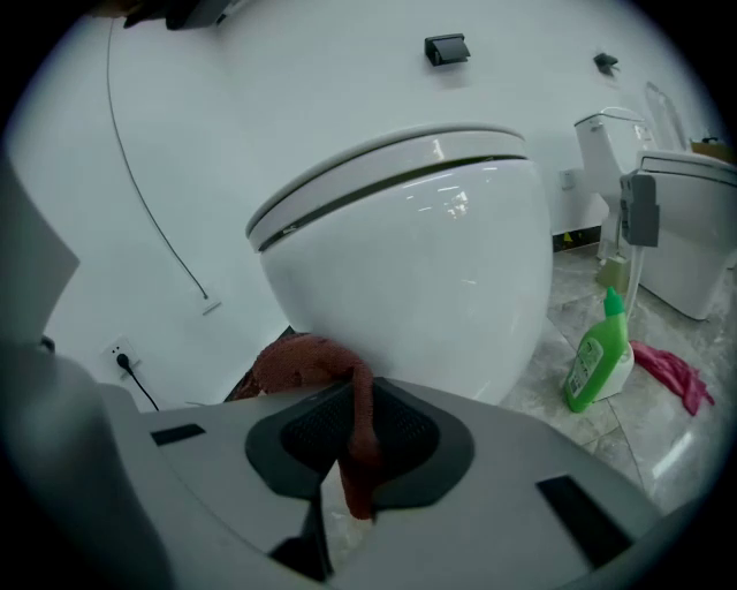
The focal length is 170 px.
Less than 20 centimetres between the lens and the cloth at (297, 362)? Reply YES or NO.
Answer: YES
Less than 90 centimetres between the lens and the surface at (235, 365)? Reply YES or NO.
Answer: YES
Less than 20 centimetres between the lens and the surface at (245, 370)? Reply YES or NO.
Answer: NO
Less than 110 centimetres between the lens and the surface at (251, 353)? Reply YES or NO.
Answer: YES
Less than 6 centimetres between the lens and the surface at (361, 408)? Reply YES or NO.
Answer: NO
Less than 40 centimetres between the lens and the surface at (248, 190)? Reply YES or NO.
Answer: NO
